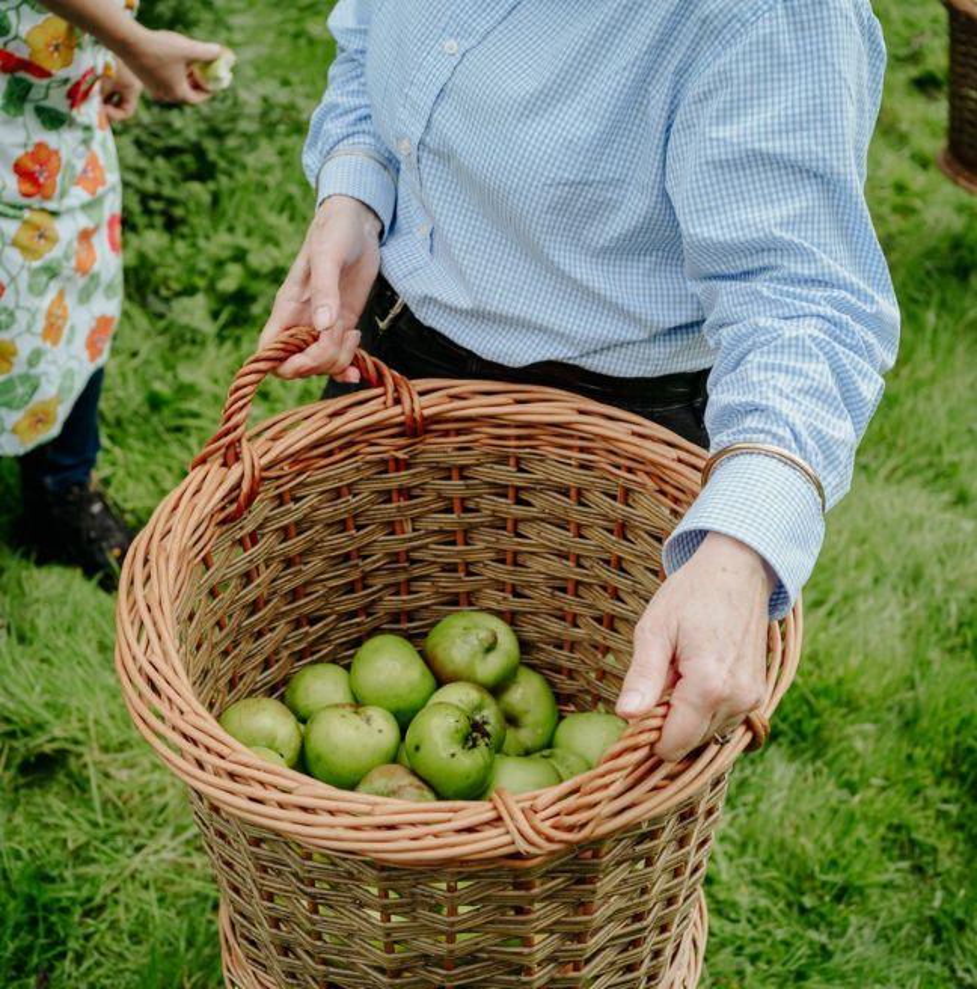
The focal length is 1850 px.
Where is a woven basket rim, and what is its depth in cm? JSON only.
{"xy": [382, 816], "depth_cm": 119.5}
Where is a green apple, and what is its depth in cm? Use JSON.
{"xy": [450, 753], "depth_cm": 140.9}
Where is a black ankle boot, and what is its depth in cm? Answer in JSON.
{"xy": [76, 531], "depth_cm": 214.7}
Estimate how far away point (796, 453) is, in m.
1.24
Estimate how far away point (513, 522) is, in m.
1.59
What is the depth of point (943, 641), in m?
2.13
